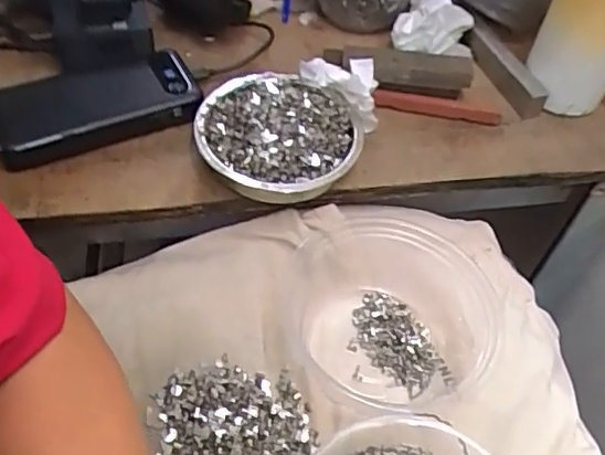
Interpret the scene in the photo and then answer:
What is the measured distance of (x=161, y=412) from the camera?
37.2 cm

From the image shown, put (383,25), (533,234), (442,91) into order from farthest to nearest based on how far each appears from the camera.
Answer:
(533,234)
(383,25)
(442,91)

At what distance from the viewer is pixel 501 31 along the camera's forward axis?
60.6cm

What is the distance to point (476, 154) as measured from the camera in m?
0.513

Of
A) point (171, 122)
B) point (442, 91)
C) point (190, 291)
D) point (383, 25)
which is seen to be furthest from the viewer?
point (383, 25)

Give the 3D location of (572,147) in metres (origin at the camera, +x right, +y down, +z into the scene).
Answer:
(0.229, -0.068, 0.523)

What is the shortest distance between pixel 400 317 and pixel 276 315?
8.7cm

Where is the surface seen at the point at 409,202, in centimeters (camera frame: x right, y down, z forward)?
(8.7, -2.0, 50.1)

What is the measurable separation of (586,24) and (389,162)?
0.597ft

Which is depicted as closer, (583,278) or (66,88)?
(66,88)

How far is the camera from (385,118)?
524 millimetres

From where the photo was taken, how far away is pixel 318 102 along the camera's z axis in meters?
0.490

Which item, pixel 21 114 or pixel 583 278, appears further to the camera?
pixel 583 278

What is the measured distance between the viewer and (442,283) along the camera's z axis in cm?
42.6

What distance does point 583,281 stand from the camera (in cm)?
61.1

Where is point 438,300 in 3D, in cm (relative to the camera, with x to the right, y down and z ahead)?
(9.5, 5.1, 42.8)

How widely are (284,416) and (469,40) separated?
389 mm

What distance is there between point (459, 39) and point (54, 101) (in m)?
0.363

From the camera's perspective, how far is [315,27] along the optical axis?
619 millimetres

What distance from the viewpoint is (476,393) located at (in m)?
0.403

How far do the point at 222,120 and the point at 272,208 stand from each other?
0.083 metres

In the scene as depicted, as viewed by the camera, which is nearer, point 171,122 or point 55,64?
point 171,122

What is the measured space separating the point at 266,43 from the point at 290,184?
0.197 meters
